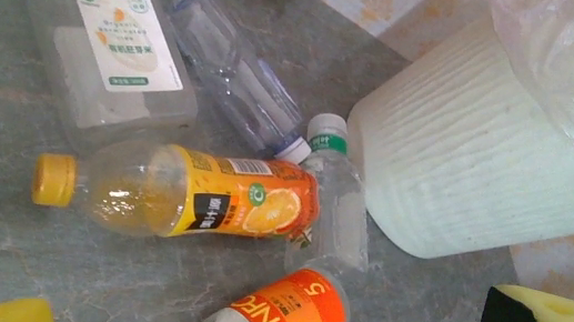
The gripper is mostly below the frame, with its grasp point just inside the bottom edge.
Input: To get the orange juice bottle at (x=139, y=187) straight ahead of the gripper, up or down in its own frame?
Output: down
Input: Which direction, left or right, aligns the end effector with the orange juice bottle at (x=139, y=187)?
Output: left
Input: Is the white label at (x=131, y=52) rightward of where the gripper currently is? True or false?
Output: False.
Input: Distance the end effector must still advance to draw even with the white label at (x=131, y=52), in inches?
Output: 9.2
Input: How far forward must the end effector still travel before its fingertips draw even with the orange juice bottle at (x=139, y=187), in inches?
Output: 6.1
